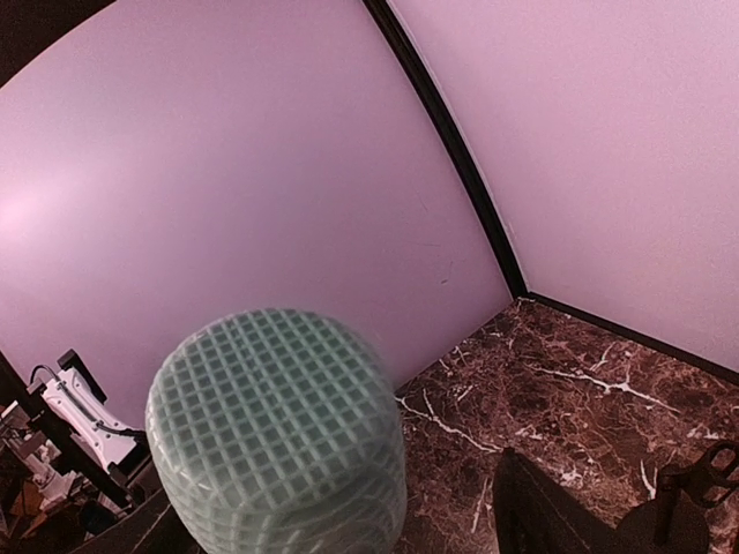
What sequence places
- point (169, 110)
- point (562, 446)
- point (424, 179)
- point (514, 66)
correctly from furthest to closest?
point (424, 179), point (169, 110), point (514, 66), point (562, 446)

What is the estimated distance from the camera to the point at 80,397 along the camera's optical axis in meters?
0.384

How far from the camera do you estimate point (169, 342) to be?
0.666 m

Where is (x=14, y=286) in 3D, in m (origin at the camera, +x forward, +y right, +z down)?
(0.551, -0.651, 0.017)

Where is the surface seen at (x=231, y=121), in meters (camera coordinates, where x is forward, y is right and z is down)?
(0.627, -0.221, -0.271)

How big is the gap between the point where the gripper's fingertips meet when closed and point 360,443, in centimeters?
4.5

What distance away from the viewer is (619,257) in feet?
1.695

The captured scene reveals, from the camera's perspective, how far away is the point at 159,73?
0.569 m

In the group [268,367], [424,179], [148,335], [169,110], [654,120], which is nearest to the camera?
[268,367]

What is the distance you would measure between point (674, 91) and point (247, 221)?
656 mm

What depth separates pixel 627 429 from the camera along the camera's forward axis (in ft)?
1.349

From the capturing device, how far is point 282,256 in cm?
70.3

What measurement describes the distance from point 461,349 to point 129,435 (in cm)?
61.7

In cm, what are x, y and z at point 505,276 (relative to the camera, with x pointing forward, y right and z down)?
(85.4, 33.0, -0.3)

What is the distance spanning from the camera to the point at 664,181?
36.9 cm

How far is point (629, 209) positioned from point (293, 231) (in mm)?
548

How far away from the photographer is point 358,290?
2.490 ft

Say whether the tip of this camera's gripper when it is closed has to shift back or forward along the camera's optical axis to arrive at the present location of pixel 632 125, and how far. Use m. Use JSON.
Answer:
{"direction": "forward", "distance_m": 0.277}

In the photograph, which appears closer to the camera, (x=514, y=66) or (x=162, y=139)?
(x=514, y=66)

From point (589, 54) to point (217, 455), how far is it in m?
0.518

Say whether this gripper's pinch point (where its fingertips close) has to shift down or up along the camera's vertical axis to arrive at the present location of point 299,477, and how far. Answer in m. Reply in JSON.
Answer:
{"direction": "up", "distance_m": 0.023}

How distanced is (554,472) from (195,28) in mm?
896

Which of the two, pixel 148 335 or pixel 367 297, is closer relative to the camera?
pixel 148 335

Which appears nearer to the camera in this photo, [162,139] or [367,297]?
[162,139]

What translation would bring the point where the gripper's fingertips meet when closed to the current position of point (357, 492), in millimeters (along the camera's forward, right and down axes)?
(-38, -1, -18)

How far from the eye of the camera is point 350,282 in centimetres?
75.1

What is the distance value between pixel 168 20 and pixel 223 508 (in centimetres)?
77.3
